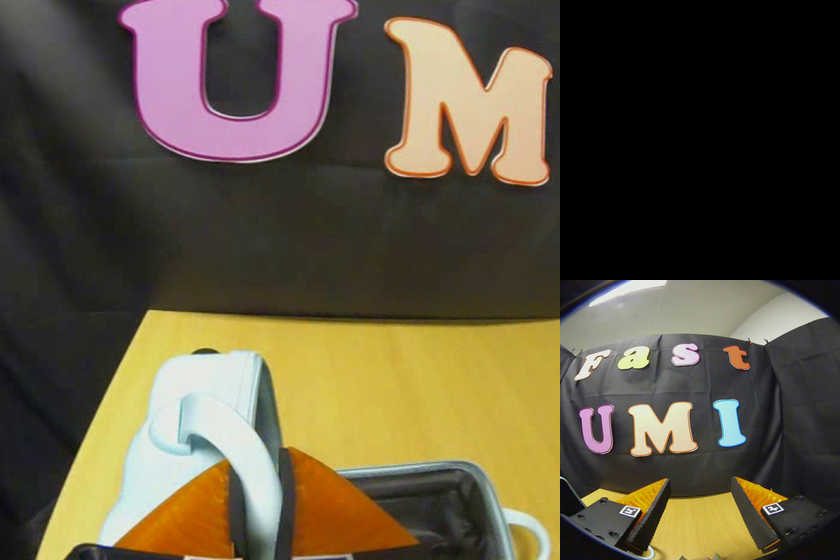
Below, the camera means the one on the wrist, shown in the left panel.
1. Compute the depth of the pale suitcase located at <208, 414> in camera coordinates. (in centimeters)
12.6 centimeters
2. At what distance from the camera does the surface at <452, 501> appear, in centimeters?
34.9 centimeters
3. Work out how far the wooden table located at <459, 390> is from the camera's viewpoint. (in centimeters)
55.8 centimeters
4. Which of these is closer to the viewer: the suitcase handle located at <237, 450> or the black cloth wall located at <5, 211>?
the suitcase handle
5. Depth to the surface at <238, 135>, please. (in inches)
19.3 inches
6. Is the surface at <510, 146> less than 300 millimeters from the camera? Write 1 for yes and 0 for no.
0
